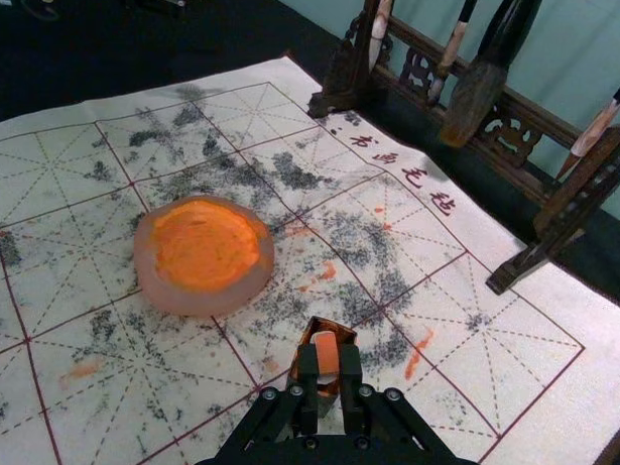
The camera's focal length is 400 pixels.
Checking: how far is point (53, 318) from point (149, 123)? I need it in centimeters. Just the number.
21.3
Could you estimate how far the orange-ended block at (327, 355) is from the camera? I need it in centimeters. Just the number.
15.6
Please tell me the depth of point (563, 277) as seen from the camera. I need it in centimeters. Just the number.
30.5
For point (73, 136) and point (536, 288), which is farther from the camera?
point (73, 136)
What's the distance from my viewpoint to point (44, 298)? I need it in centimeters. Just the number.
25.0
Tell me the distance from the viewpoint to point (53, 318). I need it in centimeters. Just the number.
24.3
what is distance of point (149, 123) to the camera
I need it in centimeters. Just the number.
38.4
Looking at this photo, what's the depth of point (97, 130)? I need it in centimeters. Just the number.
36.5
